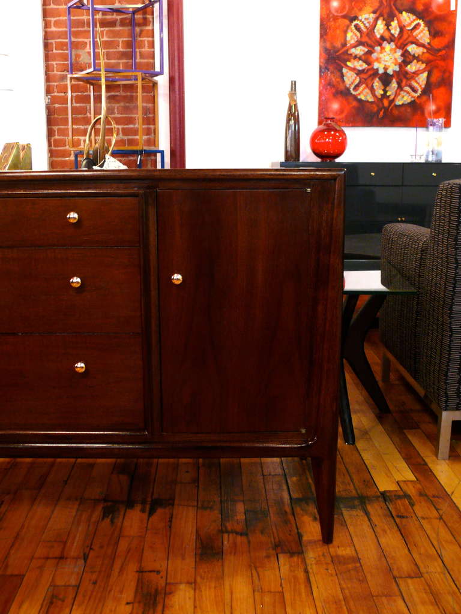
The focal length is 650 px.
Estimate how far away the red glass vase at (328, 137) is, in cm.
430.9
